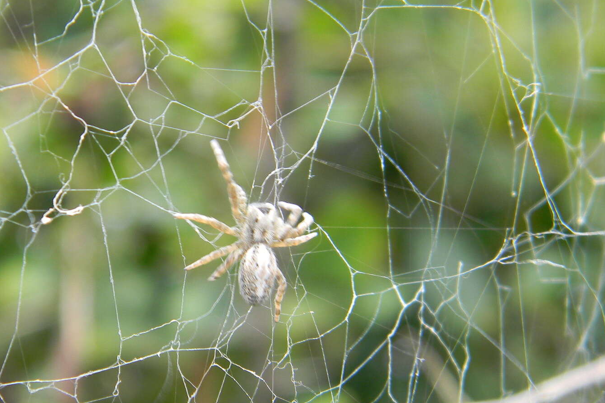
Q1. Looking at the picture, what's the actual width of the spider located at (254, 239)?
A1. About 0.5 inches.

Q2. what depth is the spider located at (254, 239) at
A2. Its depth is about 3.0 inches.

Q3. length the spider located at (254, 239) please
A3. I make the spider located at (254, 239) about 0.7 inches.

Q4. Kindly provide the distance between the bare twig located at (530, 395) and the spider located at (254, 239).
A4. roughly 1.1 inches

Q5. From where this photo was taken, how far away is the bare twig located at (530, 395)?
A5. 2.6 inches, roughly.

